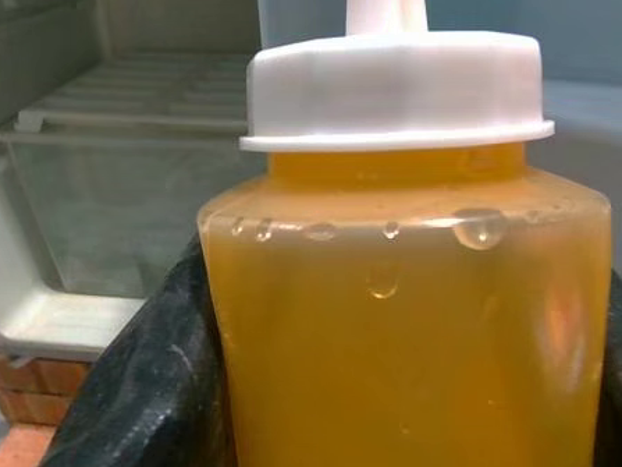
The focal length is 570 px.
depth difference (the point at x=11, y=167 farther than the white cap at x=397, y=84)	0.60m.
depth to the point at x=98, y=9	0.79m.
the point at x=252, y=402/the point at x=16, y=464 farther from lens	The point at x=16, y=464.
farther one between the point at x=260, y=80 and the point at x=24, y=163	The point at x=24, y=163.
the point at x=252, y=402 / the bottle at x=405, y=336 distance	0.02m.
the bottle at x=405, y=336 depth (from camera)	0.06m.
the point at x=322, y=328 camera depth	0.06m.
